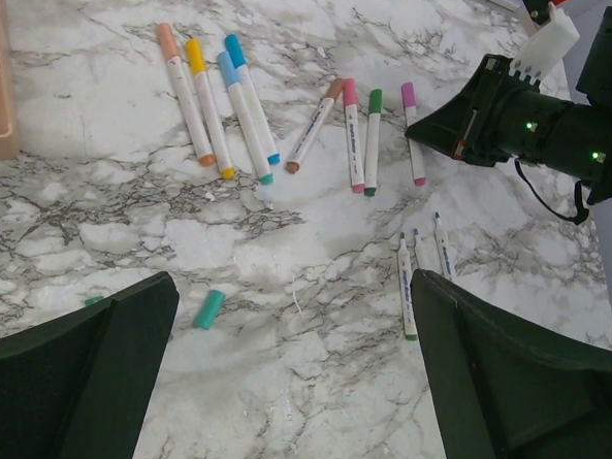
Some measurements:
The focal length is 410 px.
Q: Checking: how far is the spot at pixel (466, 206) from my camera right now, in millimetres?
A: 500 mm.
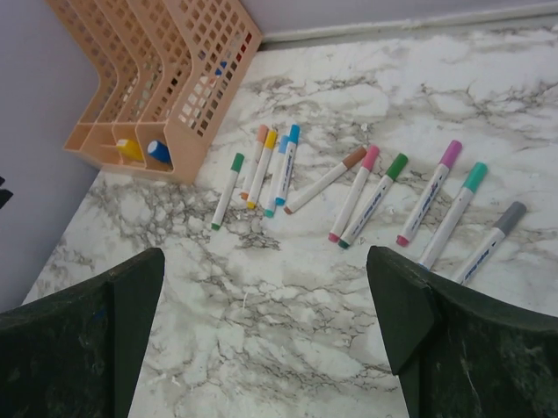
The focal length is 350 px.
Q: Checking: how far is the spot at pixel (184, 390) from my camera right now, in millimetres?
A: 412 mm.
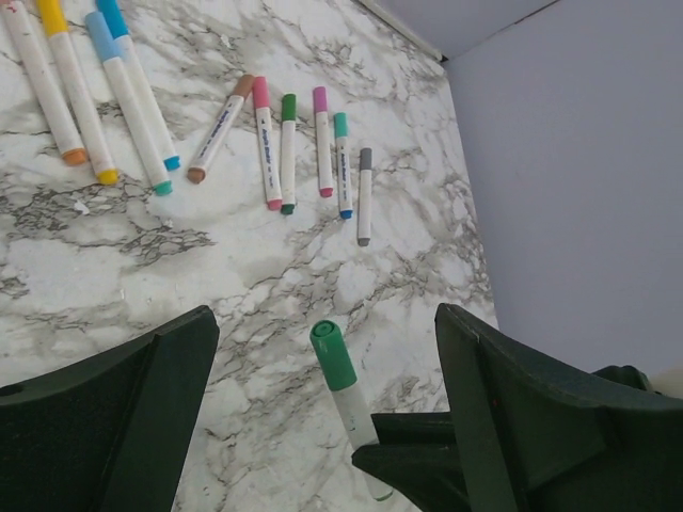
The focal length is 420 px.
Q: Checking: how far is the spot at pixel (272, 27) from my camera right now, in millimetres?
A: 416 mm.
